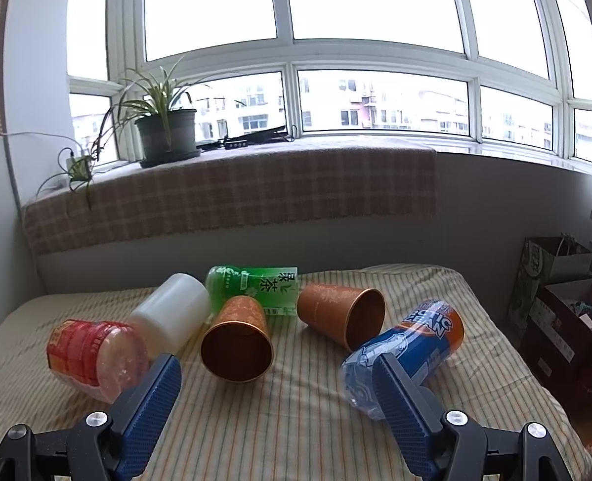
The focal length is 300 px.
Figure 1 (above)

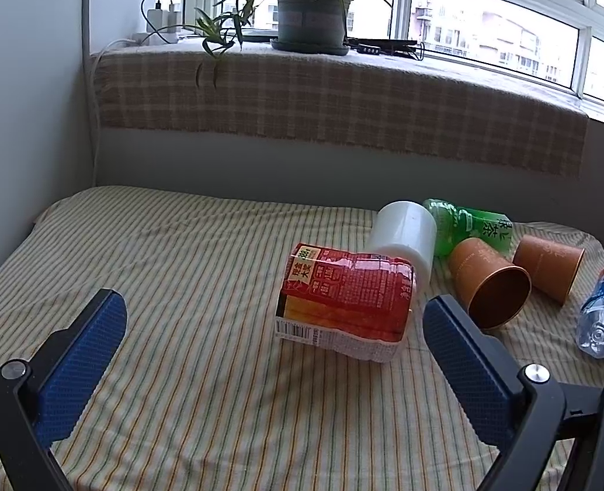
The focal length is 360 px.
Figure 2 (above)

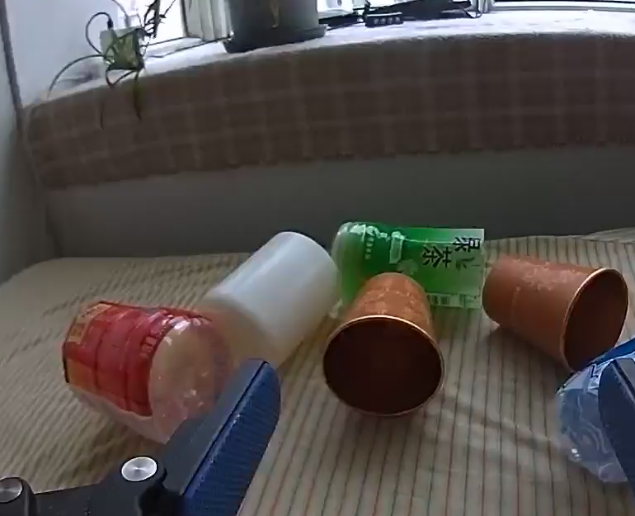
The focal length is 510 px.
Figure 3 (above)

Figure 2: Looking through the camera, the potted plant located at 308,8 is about 51.1 centimeters away.
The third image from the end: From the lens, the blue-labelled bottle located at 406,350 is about 22.2 centimeters away.
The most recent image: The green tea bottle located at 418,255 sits 37.0 centimeters from the camera.
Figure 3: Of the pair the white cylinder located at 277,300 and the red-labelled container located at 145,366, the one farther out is the white cylinder.
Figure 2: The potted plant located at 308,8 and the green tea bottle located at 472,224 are 43.5 centimeters apart.
